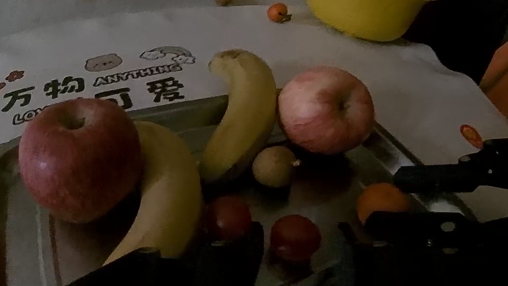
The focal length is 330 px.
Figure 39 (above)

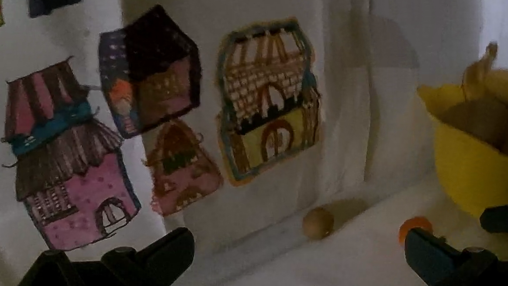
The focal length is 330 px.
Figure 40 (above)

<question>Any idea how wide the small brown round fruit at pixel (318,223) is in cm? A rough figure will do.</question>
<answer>3 cm</answer>
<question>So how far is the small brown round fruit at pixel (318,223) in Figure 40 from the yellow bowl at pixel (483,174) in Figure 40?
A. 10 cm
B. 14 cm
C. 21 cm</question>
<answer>B. 14 cm</answer>
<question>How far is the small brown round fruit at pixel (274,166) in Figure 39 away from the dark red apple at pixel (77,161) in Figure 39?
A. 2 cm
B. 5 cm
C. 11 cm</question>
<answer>C. 11 cm</answer>
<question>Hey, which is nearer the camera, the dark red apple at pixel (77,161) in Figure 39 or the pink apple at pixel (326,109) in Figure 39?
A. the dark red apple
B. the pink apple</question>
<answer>A. the dark red apple</answer>
